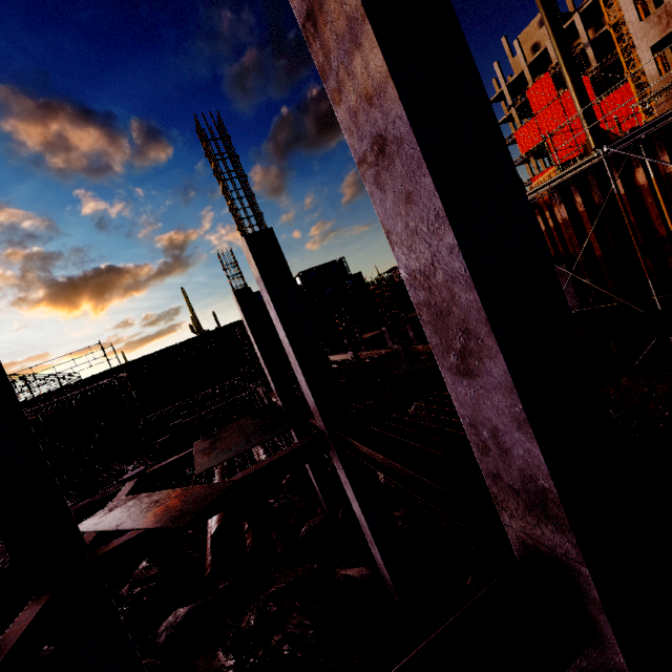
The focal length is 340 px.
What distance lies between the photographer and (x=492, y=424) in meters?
2.11

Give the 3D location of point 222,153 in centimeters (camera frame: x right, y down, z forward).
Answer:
(-235, -376, 693)

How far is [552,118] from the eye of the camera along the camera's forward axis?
164 ft

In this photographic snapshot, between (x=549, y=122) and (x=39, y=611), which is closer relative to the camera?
(x=39, y=611)

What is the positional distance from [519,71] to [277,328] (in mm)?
69543

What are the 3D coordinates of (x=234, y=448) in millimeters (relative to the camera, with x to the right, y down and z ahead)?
(-2415, 2690, 8008)

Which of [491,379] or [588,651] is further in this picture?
[588,651]

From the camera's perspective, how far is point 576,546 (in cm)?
188

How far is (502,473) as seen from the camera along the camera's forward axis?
2219 mm

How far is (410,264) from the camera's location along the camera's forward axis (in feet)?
7.29

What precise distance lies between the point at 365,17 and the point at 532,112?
67.1m

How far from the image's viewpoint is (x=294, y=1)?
7.29 ft

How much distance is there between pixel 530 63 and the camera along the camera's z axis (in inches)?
2050

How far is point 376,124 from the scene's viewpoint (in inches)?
78.3

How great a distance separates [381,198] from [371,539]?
685 cm

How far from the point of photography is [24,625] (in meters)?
4.14

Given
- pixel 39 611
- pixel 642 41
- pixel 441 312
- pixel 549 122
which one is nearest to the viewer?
pixel 441 312

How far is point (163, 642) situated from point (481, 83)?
35.9ft

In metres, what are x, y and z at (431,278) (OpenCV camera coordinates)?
(0.59, -0.36, 2.09)

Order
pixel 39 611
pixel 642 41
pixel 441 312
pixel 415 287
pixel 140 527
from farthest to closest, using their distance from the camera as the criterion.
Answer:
pixel 642 41 > pixel 140 527 > pixel 39 611 > pixel 415 287 > pixel 441 312

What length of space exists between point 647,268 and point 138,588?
16.2 m

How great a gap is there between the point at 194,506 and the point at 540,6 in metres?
14.9

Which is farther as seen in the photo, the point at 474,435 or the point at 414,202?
the point at 474,435
